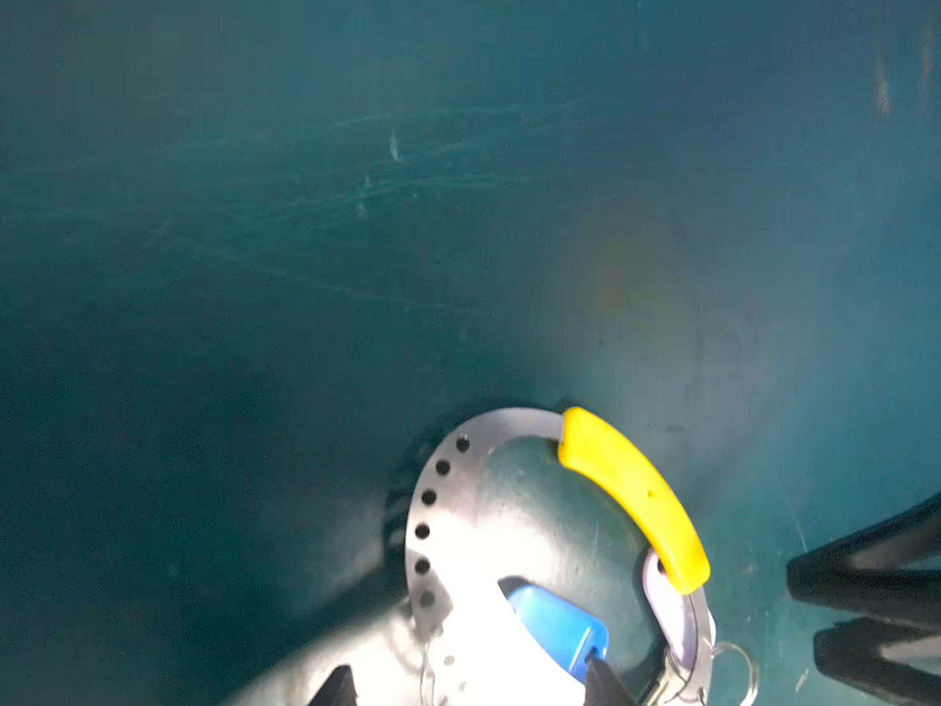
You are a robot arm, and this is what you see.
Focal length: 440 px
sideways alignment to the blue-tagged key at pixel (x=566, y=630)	2.9 cm right.
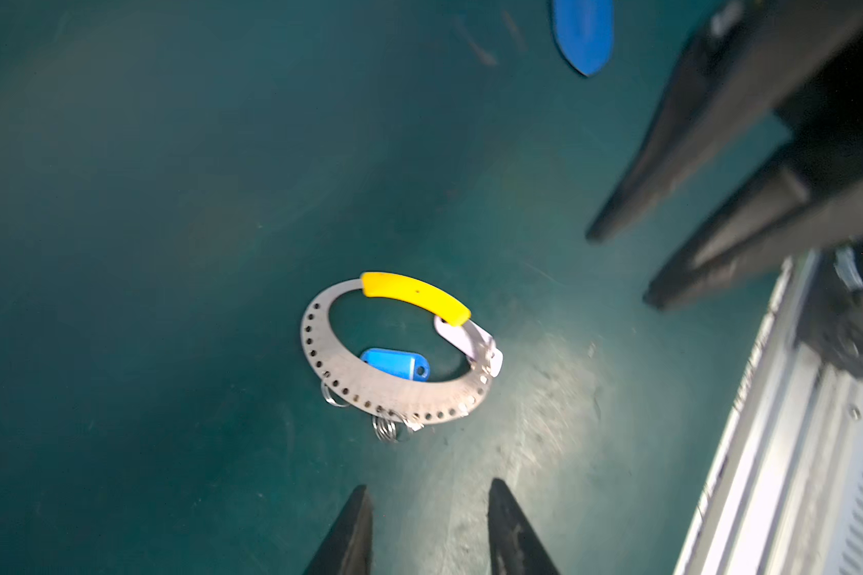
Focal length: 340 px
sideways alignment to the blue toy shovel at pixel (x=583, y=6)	15.2 cm right.
